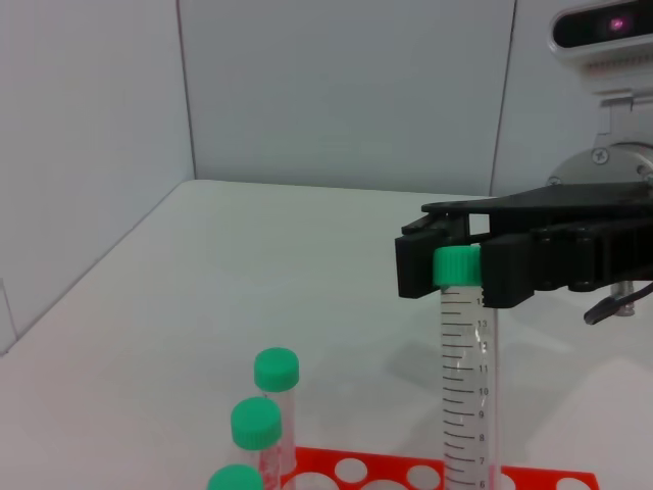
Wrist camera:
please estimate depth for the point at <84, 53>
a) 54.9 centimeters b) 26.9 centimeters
a
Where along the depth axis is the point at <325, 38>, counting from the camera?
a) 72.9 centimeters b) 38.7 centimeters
a
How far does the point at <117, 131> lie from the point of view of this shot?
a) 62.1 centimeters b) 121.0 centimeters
a
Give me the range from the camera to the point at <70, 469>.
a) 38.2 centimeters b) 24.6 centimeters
a
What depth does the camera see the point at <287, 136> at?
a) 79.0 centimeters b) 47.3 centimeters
a
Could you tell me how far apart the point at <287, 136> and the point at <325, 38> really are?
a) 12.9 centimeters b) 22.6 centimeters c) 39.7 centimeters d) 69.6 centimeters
a
